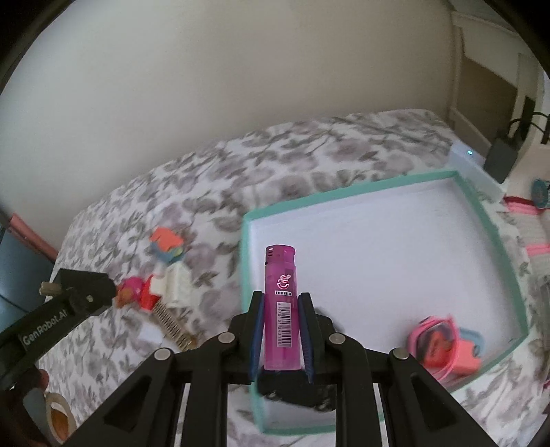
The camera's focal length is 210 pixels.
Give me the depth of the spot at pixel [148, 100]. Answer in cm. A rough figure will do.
33 centimetres
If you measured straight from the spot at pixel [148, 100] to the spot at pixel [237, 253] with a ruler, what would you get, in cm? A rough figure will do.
42 centimetres
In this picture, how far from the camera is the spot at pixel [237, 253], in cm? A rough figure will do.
26 centimetres
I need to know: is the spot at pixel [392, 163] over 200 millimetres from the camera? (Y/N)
Y
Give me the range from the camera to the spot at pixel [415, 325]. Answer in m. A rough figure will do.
0.16 metres
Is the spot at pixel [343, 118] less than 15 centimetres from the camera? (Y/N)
N
